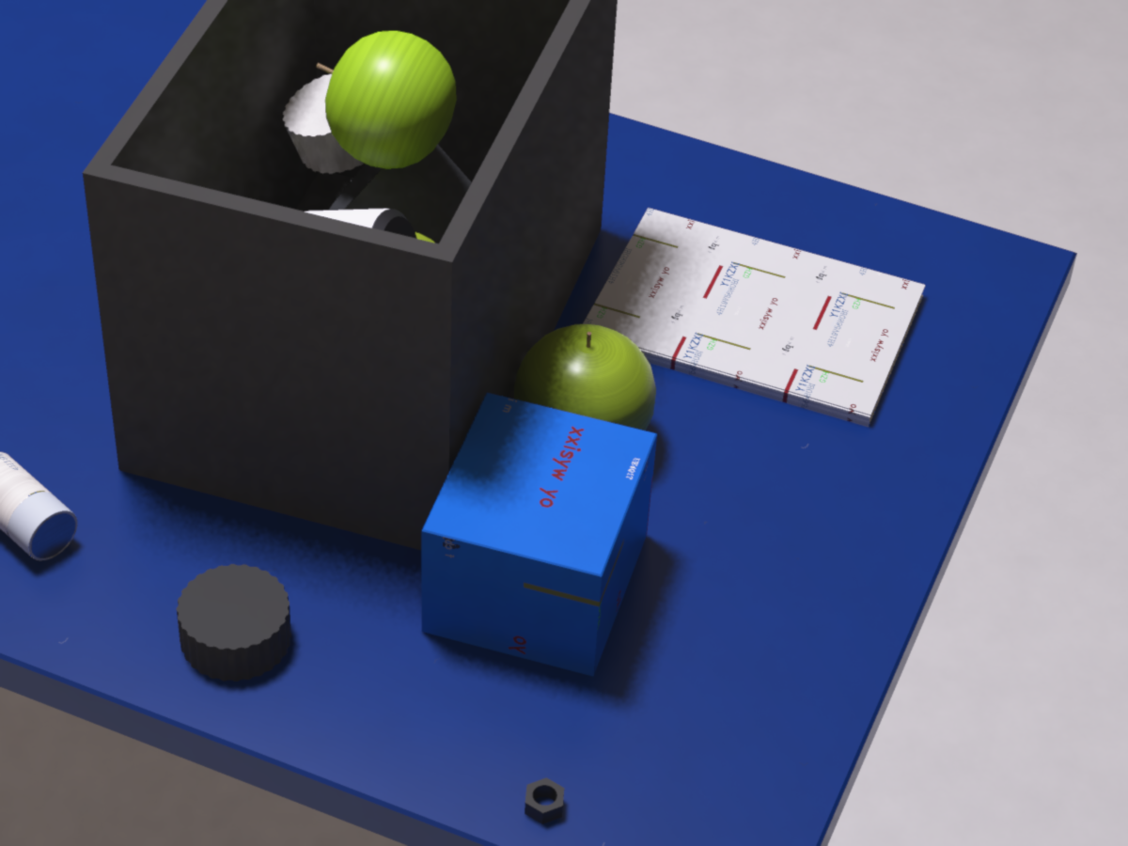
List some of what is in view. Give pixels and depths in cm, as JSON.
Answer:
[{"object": "box", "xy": [537, 533], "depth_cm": 127.8}, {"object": "nut", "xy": [548, 791], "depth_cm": 125.7}]

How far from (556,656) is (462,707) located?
5.8cm

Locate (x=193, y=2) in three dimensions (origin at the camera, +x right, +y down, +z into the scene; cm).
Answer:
(-26.2, -29.7, 173.3)

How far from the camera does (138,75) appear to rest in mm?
1671

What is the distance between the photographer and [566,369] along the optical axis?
4.532ft

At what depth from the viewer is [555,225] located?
4.712 ft

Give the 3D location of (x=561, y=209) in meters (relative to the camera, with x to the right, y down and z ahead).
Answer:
(-0.001, -0.126, 1.443)

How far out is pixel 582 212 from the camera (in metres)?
1.506

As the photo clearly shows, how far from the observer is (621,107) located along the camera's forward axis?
3.122 meters

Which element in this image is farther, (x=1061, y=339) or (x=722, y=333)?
(x=1061, y=339)

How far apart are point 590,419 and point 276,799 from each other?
1105mm

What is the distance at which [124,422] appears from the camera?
1.379m

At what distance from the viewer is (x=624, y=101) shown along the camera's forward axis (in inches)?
123.32

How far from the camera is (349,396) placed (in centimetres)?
130.8

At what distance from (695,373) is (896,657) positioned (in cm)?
23.9

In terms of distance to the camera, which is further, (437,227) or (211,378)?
(437,227)

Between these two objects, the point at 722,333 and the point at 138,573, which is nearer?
the point at 138,573

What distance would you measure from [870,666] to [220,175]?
46.7 centimetres
